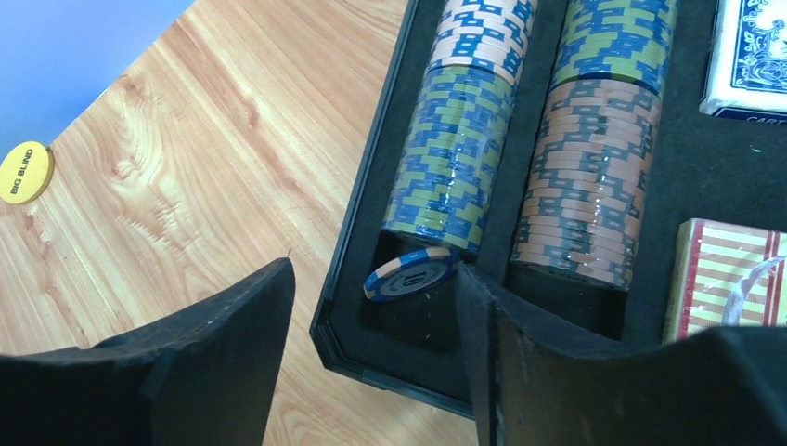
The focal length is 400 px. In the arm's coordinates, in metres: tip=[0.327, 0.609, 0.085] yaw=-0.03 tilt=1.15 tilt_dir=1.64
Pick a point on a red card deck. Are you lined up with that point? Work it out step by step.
Red card deck: at (719, 279)
Going straight down, the gripper lands at: (373, 269)
Offset right in the image ≈ 0.110 m
Offset up in the image ≈ -0.008 m
Image right, in the arm's axes = (cos(yaw), sin(yaw)) = (cos(-0.03), sin(-0.03)) = (1.000, -0.030)
Image up, in the arm's axes = (-sin(yaw), cos(yaw)) = (0.030, 1.000)
Move = offset right * image right + offset up * image up = 0.110 * (1.000, -0.030) + (-0.008) * (0.030, 1.000) = (0.110, -0.011) m
Goal = tip + move = (0.327, 0.609) + (0.110, -0.011) = (0.437, 0.598) m
Distance to move = sqrt(0.110^2 + (-0.011)^2) = 0.111 m
Lined up (within 0.02 m)? 0.111 >= 0.02, so no
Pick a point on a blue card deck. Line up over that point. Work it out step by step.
Blue card deck: at (747, 56)
Going straight down, the gripper lands at: (373, 269)
Offset right in the image ≈ 0.133 m
Offset up in the image ≈ 0.067 m
Image right, in the arm's axes = (cos(yaw), sin(yaw)) = (cos(-0.03), sin(-0.03)) = (1.000, -0.030)
Image up, in the arm's axes = (-sin(yaw), cos(yaw)) = (0.030, 1.000)
Move = offset right * image right + offset up * image up = 0.133 * (1.000, -0.030) + 0.067 * (0.030, 1.000) = (0.135, 0.063) m
Goal = tip + move = (0.327, 0.609) + (0.135, 0.063) = (0.462, 0.672) m
Distance to move = sqrt(0.135^2 + 0.063^2) = 0.149 m
Already lined up (within 0.02 m)? 0.149 >= 0.02, so no
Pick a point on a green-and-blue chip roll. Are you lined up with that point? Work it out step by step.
Green-and-blue chip roll: at (450, 158)
Going straight down, the gripper lands at: (373, 269)
Offset right in the image ≈ 0.032 m
Offset up in the image ≈ 0.038 m
Image right, in the arm's axes = (cos(yaw), sin(yaw)) = (cos(-0.03), sin(-0.03)) = (1.000, -0.030)
Image up, in the arm's axes = (-sin(yaw), cos(yaw)) = (0.030, 1.000)
Move = offset right * image right + offset up * image up = 0.032 * (1.000, -0.030) + 0.038 * (0.030, 1.000) = (0.033, 0.037) m
Goal = tip + move = (0.327, 0.609) + (0.033, 0.037) = (0.360, 0.646) m
Distance to move = sqrt(0.033^2 + 0.037^2) = 0.050 m
Lined up (within 0.02 m)? 0.050 >= 0.02, so no
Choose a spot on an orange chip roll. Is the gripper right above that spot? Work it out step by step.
Orange chip roll: at (585, 177)
Going straight down, the gripper lands at: (373, 269)
Offset right in the image ≈ 0.075 m
Offset up in the image ≈ 0.026 m
Image right, in the arm's axes = (cos(yaw), sin(yaw)) = (cos(-0.03), sin(-0.03)) = (1.000, -0.030)
Image up, in the arm's axes = (-sin(yaw), cos(yaw)) = (0.030, 1.000)
Move = offset right * image right + offset up * image up = 0.075 * (1.000, -0.030) + 0.026 * (0.030, 1.000) = (0.076, 0.024) m
Goal = tip + move = (0.327, 0.609) + (0.076, 0.024) = (0.403, 0.633) m
Distance to move = sqrt(0.076^2 + 0.024^2) = 0.080 m
Lined up (within 0.02 m)? 0.080 >= 0.02, so no
